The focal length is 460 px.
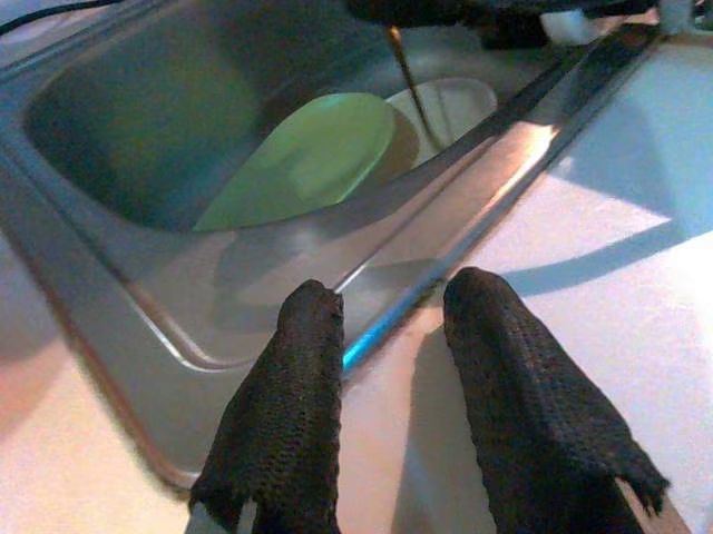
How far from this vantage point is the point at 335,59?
19.89 inches

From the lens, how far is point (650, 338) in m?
0.101

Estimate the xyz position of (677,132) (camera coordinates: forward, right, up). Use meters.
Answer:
(0.139, 0.098, 0.043)

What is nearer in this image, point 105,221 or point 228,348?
point 228,348

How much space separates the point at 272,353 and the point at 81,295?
0.367ft

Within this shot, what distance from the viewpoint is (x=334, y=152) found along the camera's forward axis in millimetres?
382

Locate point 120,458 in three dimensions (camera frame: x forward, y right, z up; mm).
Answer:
(113, -60, -47)

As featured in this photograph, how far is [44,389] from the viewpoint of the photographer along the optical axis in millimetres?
134

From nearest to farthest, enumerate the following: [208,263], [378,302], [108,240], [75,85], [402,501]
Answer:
[402,501] < [378,302] < [208,263] < [108,240] < [75,85]

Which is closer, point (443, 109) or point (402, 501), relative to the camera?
point (402, 501)

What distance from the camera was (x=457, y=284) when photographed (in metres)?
0.099

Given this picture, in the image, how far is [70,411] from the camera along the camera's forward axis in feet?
0.415

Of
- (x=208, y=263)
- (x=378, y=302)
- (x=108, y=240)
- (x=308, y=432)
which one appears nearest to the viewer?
(x=308, y=432)

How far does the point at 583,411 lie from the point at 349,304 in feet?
0.225

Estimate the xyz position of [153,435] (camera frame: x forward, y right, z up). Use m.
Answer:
(0.110, -0.051, -0.041)

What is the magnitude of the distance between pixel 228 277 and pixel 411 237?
2.26 inches

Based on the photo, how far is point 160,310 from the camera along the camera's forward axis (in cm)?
13.7

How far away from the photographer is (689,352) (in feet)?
0.320

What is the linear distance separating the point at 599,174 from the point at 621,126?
2.4 centimetres

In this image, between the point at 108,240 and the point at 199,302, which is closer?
the point at 199,302

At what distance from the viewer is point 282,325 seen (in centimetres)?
8.5

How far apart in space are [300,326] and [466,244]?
0.063 m

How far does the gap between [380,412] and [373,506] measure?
0.064ft
